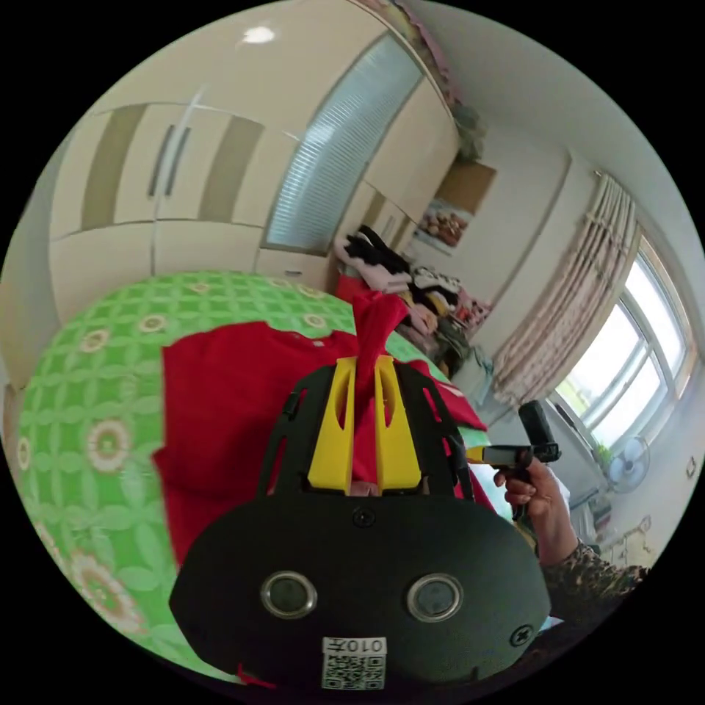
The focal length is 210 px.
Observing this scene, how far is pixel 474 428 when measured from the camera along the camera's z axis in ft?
1.921

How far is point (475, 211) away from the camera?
159.5 centimetres

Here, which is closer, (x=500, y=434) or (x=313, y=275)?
(x=313, y=275)

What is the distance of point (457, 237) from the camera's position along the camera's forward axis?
1.799 m

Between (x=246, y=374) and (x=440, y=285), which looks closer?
(x=246, y=374)

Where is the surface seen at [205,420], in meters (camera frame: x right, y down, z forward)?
(-0.227, 0.091, 0.255)

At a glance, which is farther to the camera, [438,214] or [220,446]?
[438,214]

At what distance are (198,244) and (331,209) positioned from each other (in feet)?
2.477

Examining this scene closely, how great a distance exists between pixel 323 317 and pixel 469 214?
212.1 cm

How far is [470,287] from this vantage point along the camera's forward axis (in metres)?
1.873

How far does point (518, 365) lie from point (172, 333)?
220.9 cm

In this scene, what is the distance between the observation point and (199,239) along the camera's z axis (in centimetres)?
62.2

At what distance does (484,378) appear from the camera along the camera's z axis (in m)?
1.649

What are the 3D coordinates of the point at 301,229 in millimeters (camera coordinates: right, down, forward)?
(-297, -717, 980)

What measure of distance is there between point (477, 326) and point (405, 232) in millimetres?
1170

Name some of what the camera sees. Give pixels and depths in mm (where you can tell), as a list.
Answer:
- red short-sleeve shirt [220,412]: 278 mm
- fan [628,463]
- green flowered bed cover [95,382]
- cream wardrobe [169,183]

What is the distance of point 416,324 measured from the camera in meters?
1.660

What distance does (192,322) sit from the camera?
389 mm
